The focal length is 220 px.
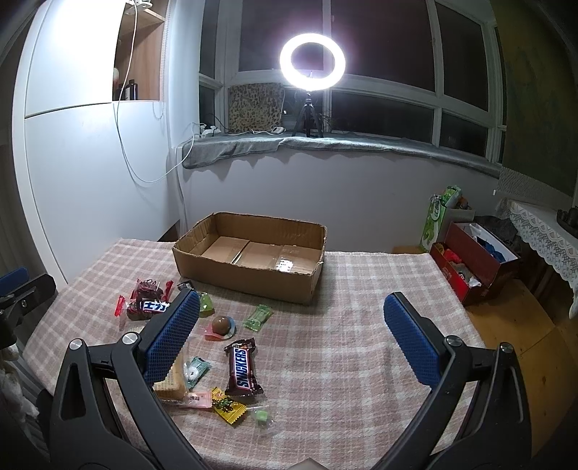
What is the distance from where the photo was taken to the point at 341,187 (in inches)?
32.53

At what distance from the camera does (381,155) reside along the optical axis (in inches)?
30.03

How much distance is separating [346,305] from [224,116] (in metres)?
1.445

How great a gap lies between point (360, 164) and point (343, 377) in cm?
73.1

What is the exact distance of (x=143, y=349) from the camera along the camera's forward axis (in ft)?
0.190

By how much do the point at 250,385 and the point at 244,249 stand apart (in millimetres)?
301

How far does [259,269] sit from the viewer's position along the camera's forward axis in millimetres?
312

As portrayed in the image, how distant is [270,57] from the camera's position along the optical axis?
118.9 cm

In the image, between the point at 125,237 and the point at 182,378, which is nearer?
the point at 182,378

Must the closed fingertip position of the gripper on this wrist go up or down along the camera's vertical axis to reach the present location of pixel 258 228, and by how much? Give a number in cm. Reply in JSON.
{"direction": "up", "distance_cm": 3.7}

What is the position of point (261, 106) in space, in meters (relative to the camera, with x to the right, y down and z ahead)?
(-0.184, -0.796, 1.290)

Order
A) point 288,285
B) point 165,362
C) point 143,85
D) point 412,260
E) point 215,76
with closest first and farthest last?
point 165,362
point 288,285
point 412,260
point 143,85
point 215,76

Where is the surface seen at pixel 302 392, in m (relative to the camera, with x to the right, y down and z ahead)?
(0.014, 0.185, 0.202)

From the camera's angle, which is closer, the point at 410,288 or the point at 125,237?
the point at 410,288

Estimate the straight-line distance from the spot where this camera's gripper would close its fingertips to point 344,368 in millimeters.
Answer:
179

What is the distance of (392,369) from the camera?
21.6 centimetres

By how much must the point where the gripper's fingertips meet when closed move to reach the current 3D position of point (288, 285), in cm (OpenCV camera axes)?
(-0.3, 4.6, 18.8)

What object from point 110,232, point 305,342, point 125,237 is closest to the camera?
point 305,342

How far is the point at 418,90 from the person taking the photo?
1.209 metres

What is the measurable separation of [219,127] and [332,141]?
0.958 m

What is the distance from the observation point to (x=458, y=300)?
30.3 centimetres

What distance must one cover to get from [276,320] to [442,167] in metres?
0.891

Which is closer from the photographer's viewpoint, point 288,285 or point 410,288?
point 288,285

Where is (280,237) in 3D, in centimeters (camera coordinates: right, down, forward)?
(-2.0, 1.9, 47.6)

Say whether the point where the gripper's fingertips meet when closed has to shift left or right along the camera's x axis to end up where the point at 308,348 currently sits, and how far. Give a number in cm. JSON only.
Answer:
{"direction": "right", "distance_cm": 2.3}

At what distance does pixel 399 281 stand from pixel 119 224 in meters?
0.741

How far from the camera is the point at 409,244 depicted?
92.9 centimetres
